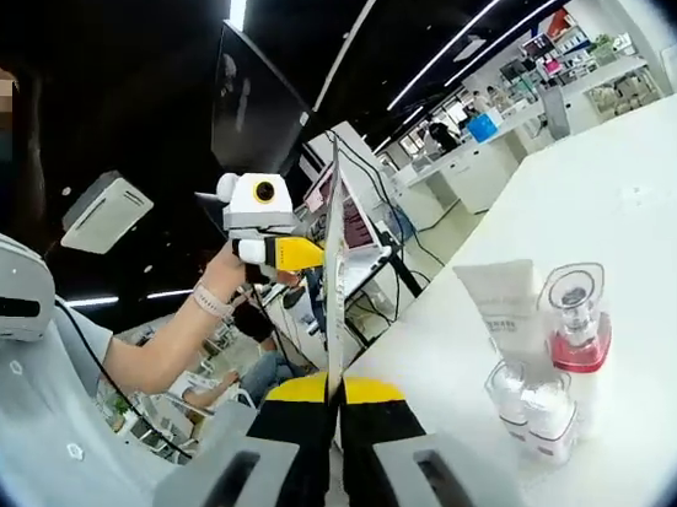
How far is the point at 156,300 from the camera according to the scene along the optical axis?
12.699ft

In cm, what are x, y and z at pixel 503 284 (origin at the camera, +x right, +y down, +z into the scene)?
(9.0, 1.6, 12.0)

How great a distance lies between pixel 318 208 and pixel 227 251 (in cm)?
48.9

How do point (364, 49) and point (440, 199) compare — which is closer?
point (364, 49)

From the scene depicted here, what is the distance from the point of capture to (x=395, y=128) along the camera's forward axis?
15.999ft

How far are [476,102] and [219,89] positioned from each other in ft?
18.268

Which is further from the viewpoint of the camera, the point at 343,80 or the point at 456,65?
the point at 456,65

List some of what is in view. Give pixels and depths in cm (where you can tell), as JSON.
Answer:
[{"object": "white tube", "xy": [505, 309], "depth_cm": 12.6}, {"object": "pink collar", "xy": [578, 333]}]

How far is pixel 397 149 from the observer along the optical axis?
488.3 cm

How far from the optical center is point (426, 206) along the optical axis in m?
3.474

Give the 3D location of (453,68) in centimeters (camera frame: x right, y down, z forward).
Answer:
(251.1, -404.4, 414.3)

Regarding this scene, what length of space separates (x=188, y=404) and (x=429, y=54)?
5548mm

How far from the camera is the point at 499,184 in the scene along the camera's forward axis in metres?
2.252

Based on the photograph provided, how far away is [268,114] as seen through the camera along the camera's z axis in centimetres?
45.4

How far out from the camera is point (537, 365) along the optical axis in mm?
110

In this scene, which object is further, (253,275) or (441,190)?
(441,190)

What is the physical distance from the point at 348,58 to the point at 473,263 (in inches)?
135.14

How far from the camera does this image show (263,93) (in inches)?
16.63
